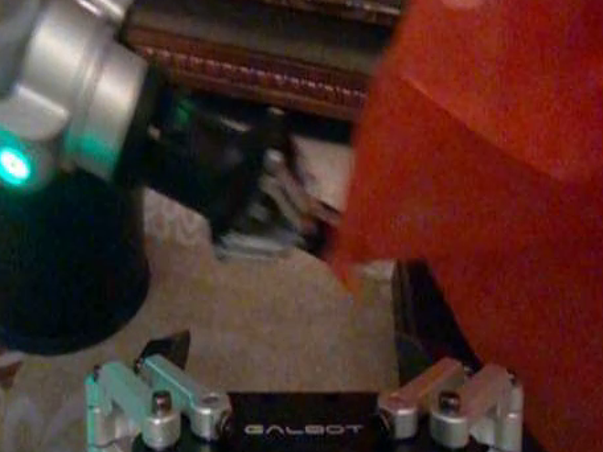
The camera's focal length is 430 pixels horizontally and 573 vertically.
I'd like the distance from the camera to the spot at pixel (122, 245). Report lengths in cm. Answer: roughly 54.4 centimetres
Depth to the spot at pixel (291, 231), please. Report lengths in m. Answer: roughly 0.301 metres
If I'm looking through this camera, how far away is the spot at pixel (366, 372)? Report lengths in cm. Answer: roughly 60.7 centimetres
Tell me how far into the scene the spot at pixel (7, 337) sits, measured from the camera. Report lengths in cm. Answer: roughly 51.6 centimetres
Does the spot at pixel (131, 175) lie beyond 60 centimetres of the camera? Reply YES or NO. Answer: NO
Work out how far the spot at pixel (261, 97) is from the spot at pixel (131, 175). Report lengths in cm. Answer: roughly 75.1 centimetres
